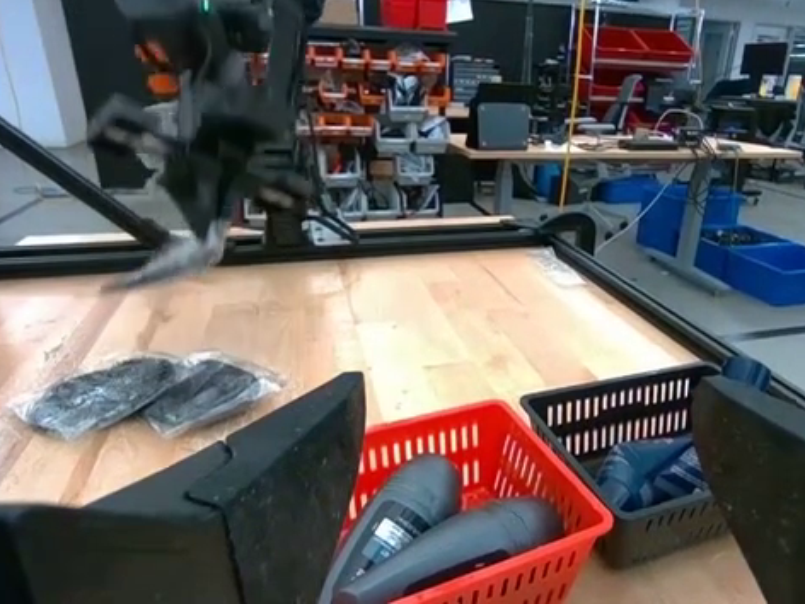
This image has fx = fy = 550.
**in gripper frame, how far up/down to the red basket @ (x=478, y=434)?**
down: 133 millimetres

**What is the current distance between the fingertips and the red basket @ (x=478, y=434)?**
224 millimetres

